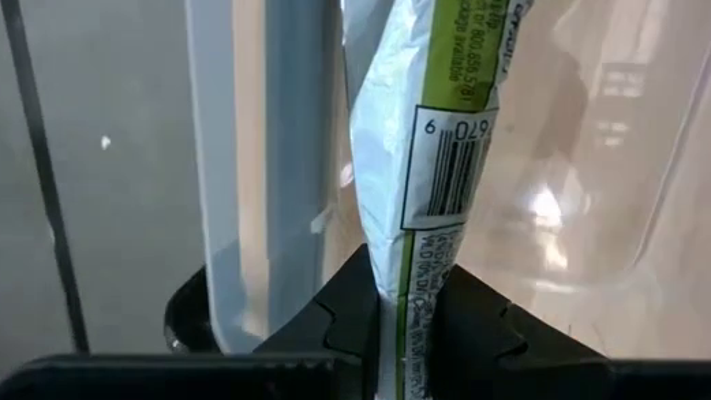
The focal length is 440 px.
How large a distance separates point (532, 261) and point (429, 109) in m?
0.135

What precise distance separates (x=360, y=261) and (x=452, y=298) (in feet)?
0.081

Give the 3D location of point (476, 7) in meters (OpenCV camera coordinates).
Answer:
(0.018, -0.028, 0.063)

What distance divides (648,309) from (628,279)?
0.050 ft

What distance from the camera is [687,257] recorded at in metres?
0.160

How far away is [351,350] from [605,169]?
0.456 ft

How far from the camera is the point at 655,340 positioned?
0.175m

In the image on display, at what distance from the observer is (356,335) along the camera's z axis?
0.064 metres

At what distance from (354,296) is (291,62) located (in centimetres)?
12.1

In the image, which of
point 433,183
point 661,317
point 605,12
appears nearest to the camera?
point 433,183

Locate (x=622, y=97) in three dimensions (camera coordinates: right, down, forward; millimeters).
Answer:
(92, -35, 149)

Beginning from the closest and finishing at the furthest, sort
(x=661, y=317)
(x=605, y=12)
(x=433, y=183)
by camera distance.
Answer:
(x=433, y=183) < (x=605, y=12) < (x=661, y=317)

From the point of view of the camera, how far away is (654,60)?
0.142 m

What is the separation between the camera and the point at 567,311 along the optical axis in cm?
18.4

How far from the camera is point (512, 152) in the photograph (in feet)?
0.554

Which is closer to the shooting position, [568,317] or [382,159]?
[382,159]

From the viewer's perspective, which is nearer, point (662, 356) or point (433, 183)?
point (433, 183)

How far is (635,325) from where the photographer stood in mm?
176

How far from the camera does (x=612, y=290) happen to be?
0.174 m

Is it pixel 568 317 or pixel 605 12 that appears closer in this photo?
pixel 605 12

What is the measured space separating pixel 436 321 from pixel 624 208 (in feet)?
0.393

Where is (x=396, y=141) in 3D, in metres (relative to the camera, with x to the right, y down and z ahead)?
(0.007, -0.010, 0.072)

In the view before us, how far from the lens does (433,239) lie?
0.248 feet
